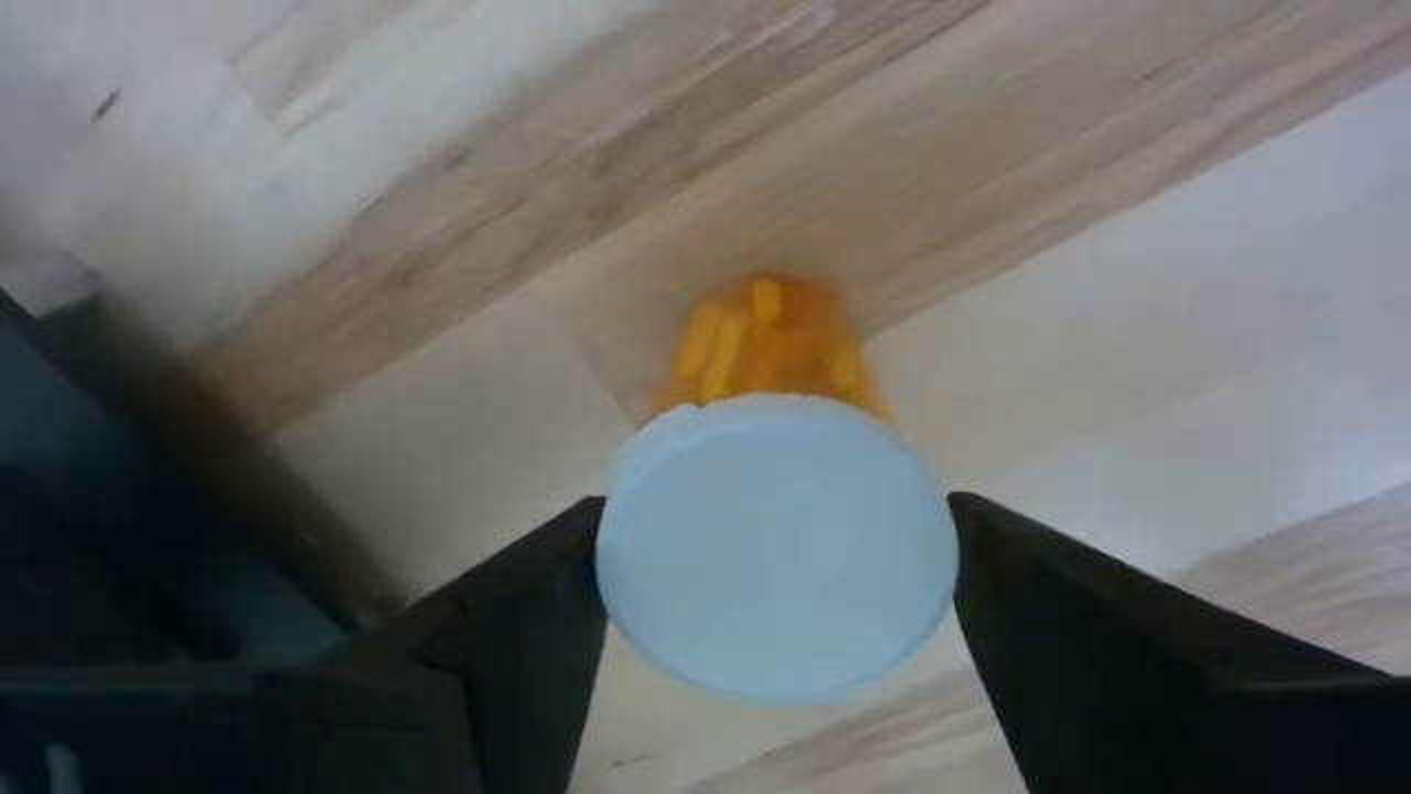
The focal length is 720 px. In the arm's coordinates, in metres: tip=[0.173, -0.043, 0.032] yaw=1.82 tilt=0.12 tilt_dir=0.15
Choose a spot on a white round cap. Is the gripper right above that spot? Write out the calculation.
White round cap: pixel (777, 537)
Spot straight below the gripper: (778, 528)
Error right in the picture ≈ -0.002 m
Error up in the picture ≈ 0.014 m
Picture right, in the arm's axes = (cos(yaw), sin(yaw)) = (cos(1.82), sin(1.82)) = (-0.247, 0.969)
Picture up, in the arm's axes = (-sin(yaw), cos(yaw)) = (-0.969, -0.247)
Move = error right × picture right + error up × picture up = -0.002 × (-0.247, 0.969) + 0.014 × (-0.969, -0.247) = (-0.013, -0.005) m
Target = tip + move = (0.173, -0.043) + (-0.013, -0.005) = (0.160, -0.048) m
Distance to move = √((-0.013)² + (-0.005)²) = 0.014 m
Lined up (within 0.02 m)? 0.014 < 0.02, so yes
